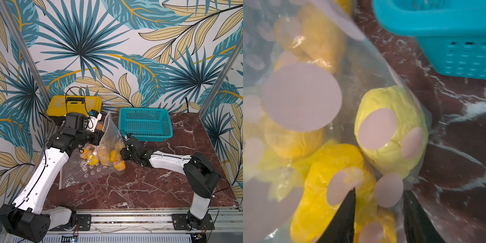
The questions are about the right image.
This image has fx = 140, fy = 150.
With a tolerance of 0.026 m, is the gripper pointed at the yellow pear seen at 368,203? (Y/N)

Y

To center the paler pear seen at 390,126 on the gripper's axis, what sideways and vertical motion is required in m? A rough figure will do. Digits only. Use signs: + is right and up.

+0.01, +0.04

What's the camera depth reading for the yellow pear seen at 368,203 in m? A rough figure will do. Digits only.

0.10

